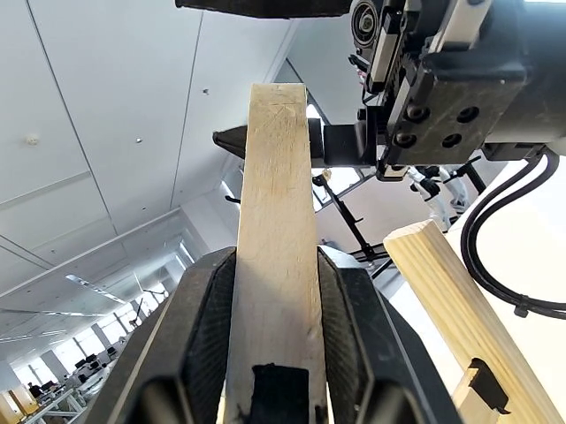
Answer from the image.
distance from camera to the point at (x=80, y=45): 48 inches
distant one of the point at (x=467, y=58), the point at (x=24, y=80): the point at (x=24, y=80)
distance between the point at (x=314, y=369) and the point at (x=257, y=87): 5 inches
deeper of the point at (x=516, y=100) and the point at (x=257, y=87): the point at (x=257, y=87)
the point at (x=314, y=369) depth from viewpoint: 3 inches
